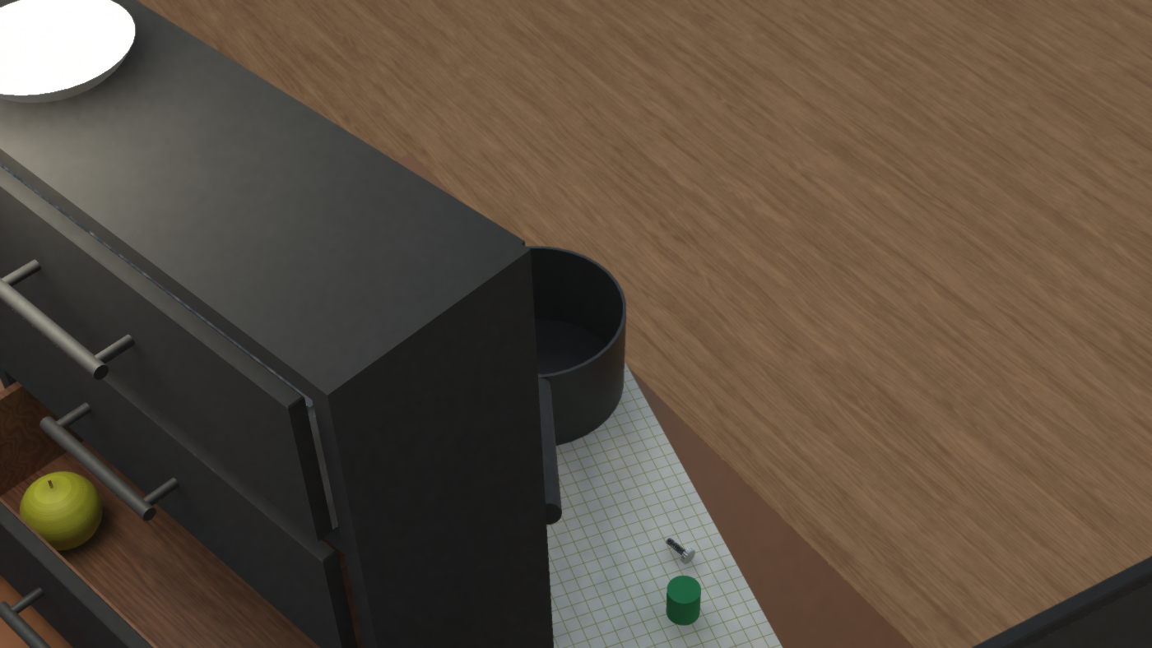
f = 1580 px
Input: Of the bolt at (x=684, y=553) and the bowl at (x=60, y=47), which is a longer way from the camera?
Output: the bolt
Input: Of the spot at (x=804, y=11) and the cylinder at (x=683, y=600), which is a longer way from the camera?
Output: the spot at (x=804, y=11)
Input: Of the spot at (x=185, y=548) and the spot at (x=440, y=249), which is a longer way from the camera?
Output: the spot at (x=185, y=548)
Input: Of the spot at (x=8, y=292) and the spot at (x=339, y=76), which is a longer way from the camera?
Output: the spot at (x=339, y=76)
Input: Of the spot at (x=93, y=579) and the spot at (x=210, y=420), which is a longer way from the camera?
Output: the spot at (x=93, y=579)
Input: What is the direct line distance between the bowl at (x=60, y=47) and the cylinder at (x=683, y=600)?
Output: 2.1 ft
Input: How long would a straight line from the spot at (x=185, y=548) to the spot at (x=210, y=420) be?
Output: 1.2 ft
